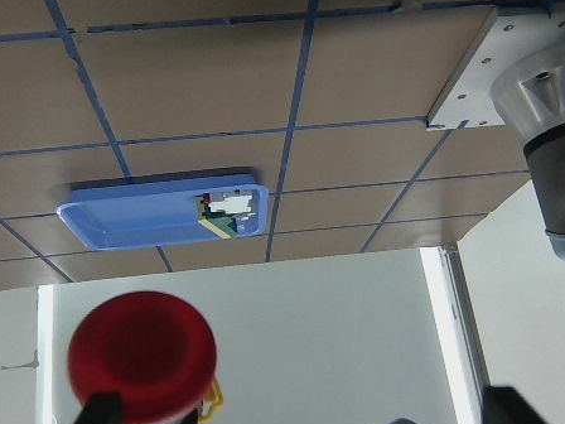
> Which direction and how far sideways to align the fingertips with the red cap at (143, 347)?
left 4.4 cm
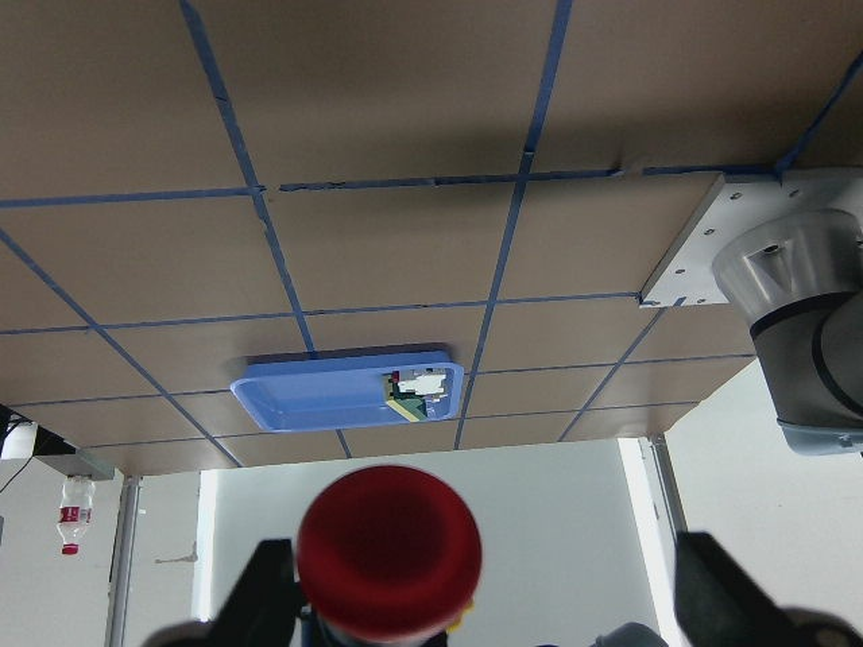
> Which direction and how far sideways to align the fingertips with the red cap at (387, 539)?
left 2.2 cm
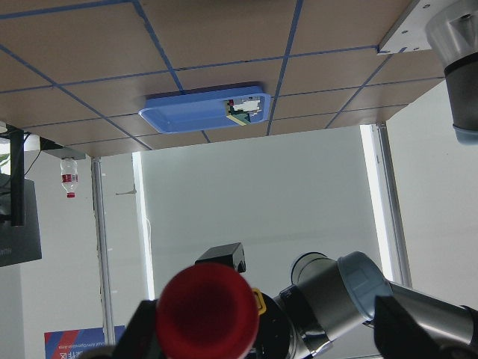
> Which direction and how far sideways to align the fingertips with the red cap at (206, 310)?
left 2.4 cm
